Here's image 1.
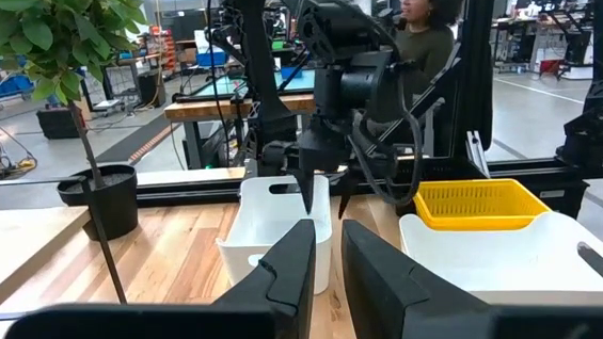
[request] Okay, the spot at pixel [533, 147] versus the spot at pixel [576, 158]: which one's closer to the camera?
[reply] spot at pixel [576, 158]
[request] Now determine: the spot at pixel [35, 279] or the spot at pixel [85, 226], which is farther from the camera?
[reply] spot at pixel [85, 226]
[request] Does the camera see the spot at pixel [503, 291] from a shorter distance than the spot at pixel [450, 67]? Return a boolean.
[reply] true
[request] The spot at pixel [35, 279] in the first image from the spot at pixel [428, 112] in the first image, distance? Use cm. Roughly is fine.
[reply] 69
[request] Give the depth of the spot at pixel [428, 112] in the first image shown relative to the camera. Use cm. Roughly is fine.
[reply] 64
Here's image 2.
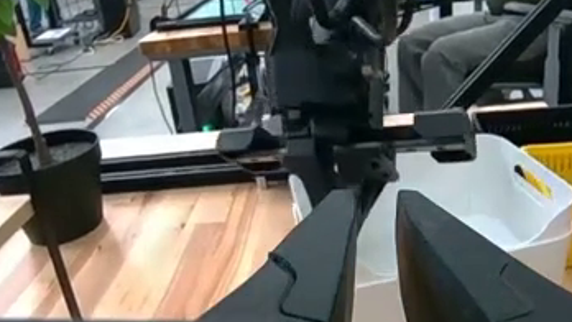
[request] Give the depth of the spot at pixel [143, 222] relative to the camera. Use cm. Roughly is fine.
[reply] 64
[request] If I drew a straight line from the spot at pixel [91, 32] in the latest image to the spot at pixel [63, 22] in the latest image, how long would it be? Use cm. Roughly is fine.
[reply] 34
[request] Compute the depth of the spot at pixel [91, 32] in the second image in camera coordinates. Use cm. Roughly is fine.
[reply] 525
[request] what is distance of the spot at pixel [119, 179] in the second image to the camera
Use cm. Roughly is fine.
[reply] 72
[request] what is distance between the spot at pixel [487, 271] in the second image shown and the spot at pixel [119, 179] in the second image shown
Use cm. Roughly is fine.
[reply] 69
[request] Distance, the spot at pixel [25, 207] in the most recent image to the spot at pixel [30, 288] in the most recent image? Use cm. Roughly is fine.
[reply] 20
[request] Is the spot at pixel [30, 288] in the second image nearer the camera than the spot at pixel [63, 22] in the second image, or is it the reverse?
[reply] spot at pixel [30, 288] in the second image
